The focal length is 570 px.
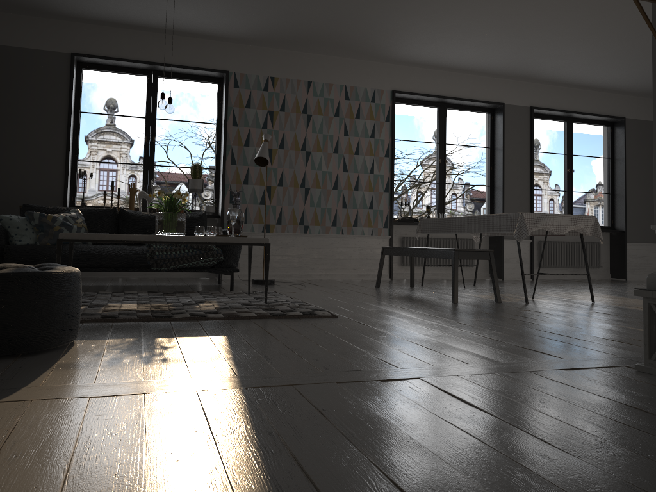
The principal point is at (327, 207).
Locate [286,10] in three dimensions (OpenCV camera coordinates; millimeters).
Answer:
(-450, -2144, 6178)

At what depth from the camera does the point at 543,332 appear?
323cm

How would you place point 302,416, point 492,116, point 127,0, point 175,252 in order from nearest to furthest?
point 302,416, point 175,252, point 127,0, point 492,116

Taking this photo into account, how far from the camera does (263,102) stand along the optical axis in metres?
7.32

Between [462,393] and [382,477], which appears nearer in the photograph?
[382,477]

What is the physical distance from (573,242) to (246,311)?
693 centimetres

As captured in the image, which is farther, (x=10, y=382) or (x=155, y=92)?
(x=155, y=92)

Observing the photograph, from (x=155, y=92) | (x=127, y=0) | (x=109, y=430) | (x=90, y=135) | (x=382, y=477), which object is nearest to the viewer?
(x=382, y=477)

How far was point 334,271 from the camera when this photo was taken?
750cm

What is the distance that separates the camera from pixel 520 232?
4867 mm

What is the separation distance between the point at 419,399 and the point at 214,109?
124ft

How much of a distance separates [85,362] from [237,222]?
2549mm

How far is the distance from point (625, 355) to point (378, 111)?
222 inches

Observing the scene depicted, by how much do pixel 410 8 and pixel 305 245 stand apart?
3.17 meters

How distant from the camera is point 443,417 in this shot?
160 cm

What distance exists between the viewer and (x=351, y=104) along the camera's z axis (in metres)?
7.70

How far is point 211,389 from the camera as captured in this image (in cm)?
182

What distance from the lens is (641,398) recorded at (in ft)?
6.01

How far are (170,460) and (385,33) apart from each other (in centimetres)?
623

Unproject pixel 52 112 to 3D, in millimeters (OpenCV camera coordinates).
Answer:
(-3168, -1092, 6526)

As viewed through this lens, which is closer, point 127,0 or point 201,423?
point 201,423

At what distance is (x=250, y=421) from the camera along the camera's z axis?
4.97ft

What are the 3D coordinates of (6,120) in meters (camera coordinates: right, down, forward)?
(-3.62, -0.97, 6.37)
